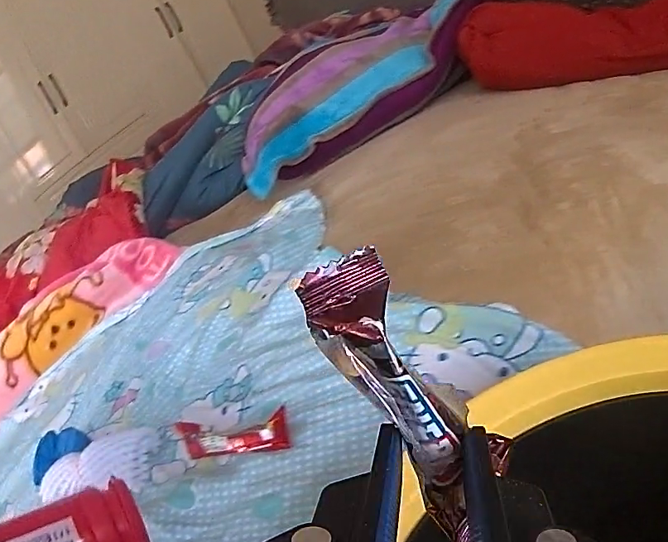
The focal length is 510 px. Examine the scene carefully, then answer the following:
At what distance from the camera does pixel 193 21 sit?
280.4 cm

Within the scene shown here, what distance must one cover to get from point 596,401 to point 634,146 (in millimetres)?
325

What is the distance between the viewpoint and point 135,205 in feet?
3.019

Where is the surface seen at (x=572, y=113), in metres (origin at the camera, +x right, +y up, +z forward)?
(0.278, 0.197, 0.544)

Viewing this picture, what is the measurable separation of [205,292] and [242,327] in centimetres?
13.4

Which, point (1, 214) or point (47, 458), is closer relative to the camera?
point (47, 458)

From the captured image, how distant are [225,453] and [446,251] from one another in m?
0.238

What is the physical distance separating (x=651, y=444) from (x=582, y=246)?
0.189 m

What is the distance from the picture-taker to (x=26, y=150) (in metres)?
2.443

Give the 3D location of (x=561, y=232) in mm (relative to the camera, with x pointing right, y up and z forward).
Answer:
(176, 32, 369)

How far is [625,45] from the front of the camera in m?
0.550

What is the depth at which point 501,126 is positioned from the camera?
0.612 meters

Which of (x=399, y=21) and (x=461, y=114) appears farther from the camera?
(x=399, y=21)

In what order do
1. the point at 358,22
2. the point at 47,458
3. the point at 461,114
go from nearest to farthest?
the point at 47,458 → the point at 461,114 → the point at 358,22

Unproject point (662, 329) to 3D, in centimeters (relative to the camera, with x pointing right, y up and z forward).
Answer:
(26.7, -4.5, 35.1)

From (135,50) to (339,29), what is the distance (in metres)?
1.829

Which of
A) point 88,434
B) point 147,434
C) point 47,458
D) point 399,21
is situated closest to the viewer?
point 147,434

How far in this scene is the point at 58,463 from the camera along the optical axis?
1.261 feet

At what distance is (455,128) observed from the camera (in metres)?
0.679

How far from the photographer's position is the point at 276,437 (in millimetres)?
311

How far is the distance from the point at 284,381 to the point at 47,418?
42.8 centimetres

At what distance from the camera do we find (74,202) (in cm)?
165.8
